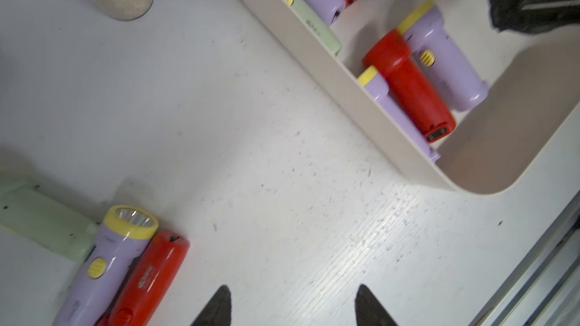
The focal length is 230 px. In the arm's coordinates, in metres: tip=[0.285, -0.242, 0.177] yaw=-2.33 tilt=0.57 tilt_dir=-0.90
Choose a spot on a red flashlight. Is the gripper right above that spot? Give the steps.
Red flashlight: at (421, 103)
Where the gripper would land: (278, 228)
Gap right in the picture ~ 0.150 m
Gap up in the picture ~ 0.128 m
Picture right, in the arm's axes = (cos(yaw), sin(yaw)) = (cos(-2.33), sin(-2.33)) = (-0.688, -0.725)
Picture up, in the arm's axes = (-sin(yaw), cos(yaw)) = (0.725, -0.688)
Move = gap right * picture right + gap up * picture up = 0.150 * (-0.688, -0.725) + 0.128 * (0.725, -0.688) = (-0.010, -0.197) m
Goal = tip + move = (0.285, -0.242) + (-0.010, -0.197) = (0.275, -0.439) m
Distance to move = sqrt((-0.010)**2 + (-0.197)**2) = 0.197 m
Lined up (within 0.02 m)? 0.197 >= 0.02, so no
